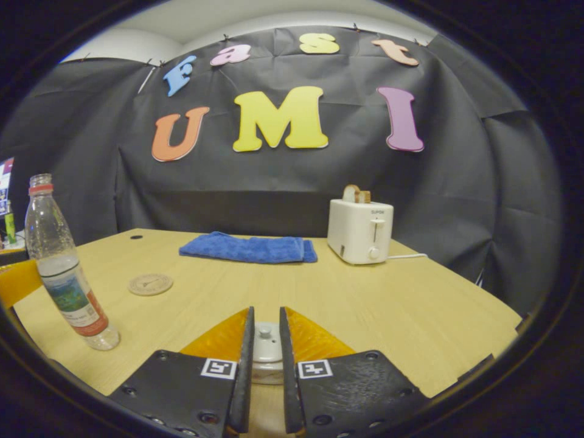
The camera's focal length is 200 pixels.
**What distance is the coaster seen at <150, 284> from the camera at?
Options: 17.2 centimeters | 11.0 centimeters | 42.4 centimeters | 27.0 centimeters**
27.0 centimeters

**What distance is point <414, 208> from the camera at?
Options: 62.1 centimeters | 34.2 centimeters | 112.6 centimeters | 18.9 centimeters**
62.1 centimeters

**What distance is point <417, 187> from the camera at?
Options: 59.3 centimeters | 130.5 centimeters | 27.0 centimeters | 286.9 centimeters**
59.3 centimeters

**What distance is point <111, 273> from the camera at?
Options: 27.7 centimeters | 42.7 centimeters | 18.0 centimeters**
27.7 centimeters

**What distance is point <129, 364> from the camera at?
Options: 9.1 centimeters | 4.5 centimeters | 18.6 centimeters | 2.2 centimeters**
9.1 centimeters

**What distance is point <371, 286> from the camera at?
Options: 15.7 centimeters | 34.0 centimeters**
34.0 centimeters

**How much further from the camera does point <256, 155> appear to be than point <168, 302>?
Options: 25.0 centimeters | 41.9 centimeters**
41.9 centimeters

